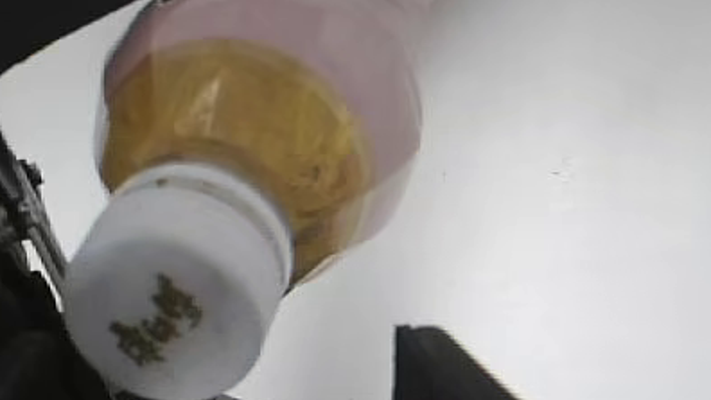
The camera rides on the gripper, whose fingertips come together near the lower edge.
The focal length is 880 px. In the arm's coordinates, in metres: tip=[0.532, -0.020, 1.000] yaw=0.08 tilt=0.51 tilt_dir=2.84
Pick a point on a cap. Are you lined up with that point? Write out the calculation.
Cap: at (176, 305)
Going straight down, the gripper lands at: (227, 392)
Gap right in the image ≈ -0.004 m
Gap up in the image ≈ 0.014 m
Image right, in the arm's axes = (cos(yaw), sin(yaw)) = (cos(0.08), sin(0.08)) = (0.997, 0.080)
Image up, in the arm's axes = (-sin(yaw), cos(yaw)) = (-0.080, 0.997)
Move = gap right × image right + gap up × image up = -0.004 × (0.997, 0.080) + 0.014 × (-0.080, 0.997) = (-0.005, 0.014) m
Target = tip + move = (0.532, -0.020) + (-0.005, 0.014) = (0.527, -0.006) m
Distance to move = √((-0.005)² + 0.014²) = 0.015 m
Lined up (within 0.02 m)? 0.015 < 0.02, so yes
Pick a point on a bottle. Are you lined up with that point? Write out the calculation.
Bottle: at (279, 79)
Going straight down, the gripper lands at: (227, 392)
Gap right in the image ≈ -0.005 m, ignoring height (the point only appears right of the landing spot because of the viewpoint)
Gap up in the image ≈ 0.041 m
Image right, in the arm's axes = (cos(yaw), sin(yaw)) = (cos(0.08), sin(0.08)) = (0.997, 0.080)
Image up, in the arm's axes = (-sin(yaw), cos(yaw)) = (-0.080, 0.997)
Move = gap right × image right + gap up × image up = -0.005 × (0.997, 0.080) + 0.041 × (-0.080, 0.997) = (-0.008, 0.040) m
Target = tip + move = (0.532, -0.020) + (-0.008, 0.040) = (0.524, 0.020) m
Distance to move = √((-0.008)² + 0.040²) = 0.041 m
Lined up (within 0.02 m)? 0.041 ≥ 0.02, so no
